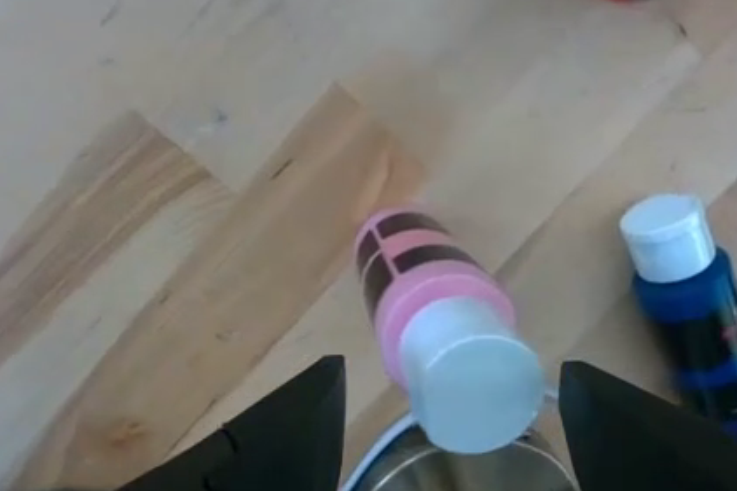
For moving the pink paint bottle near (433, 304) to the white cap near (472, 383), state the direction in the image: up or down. Down
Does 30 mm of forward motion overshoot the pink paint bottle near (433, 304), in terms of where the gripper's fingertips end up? Yes
